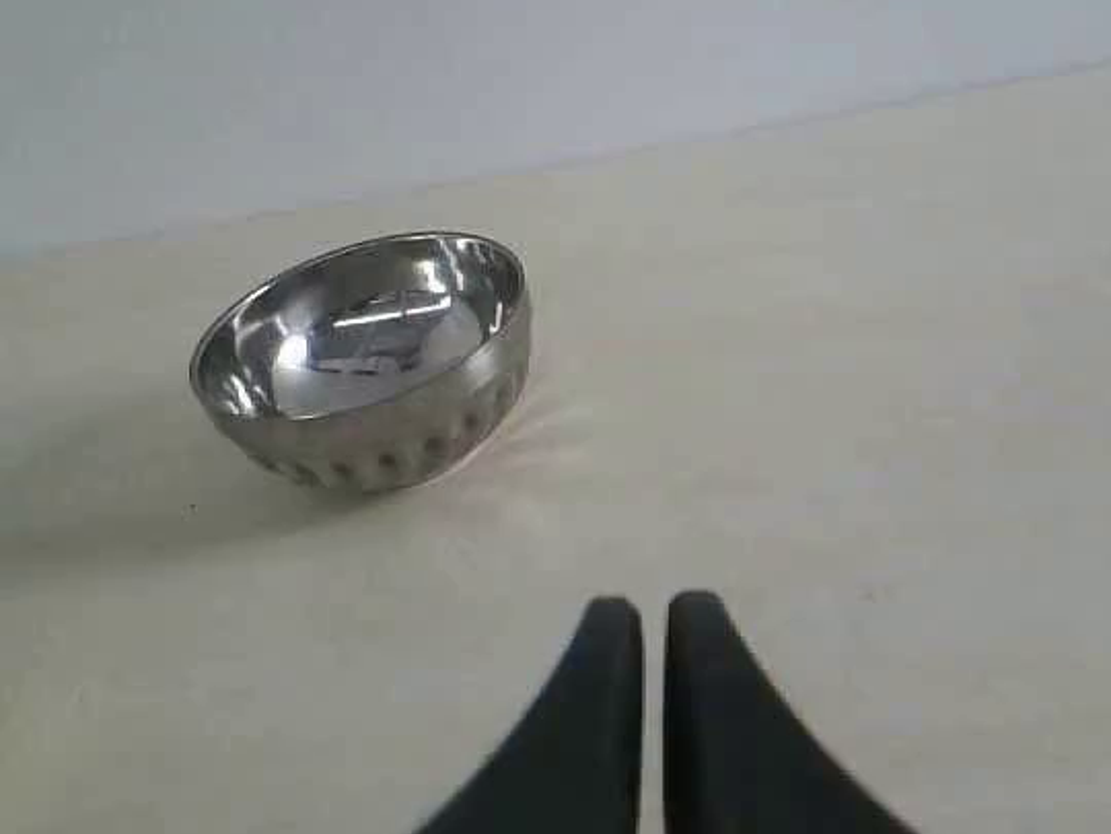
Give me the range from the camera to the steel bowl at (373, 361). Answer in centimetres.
46.3 centimetres
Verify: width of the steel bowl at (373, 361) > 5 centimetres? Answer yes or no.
Yes
